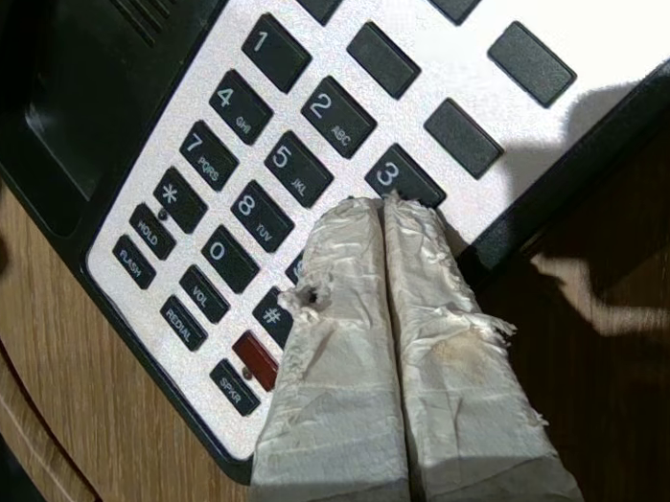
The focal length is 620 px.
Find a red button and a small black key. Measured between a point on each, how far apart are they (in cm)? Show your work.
Red button: at (248, 350), depth ≈ 16.8 cm
Small black key: at (376, 53), depth ≈ 13.1 cm
Difference across the image ≈ 7.5 cm
Depth difference = 16.8 − 13.1 = 3.7 cm
Distance = √(difference across the image² + depth difference²) = √(7.5² + 3.7²) = 8.4 cm
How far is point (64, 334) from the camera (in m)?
0.237
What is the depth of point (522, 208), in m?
0.124
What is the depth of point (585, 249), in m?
0.153
